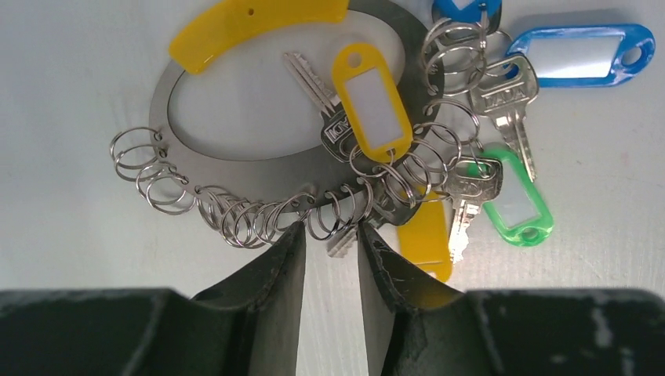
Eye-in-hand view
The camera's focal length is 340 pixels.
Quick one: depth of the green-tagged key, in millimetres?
Around 145 mm

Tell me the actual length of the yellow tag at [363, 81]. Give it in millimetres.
Around 48 mm

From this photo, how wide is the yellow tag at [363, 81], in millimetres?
Around 22 mm

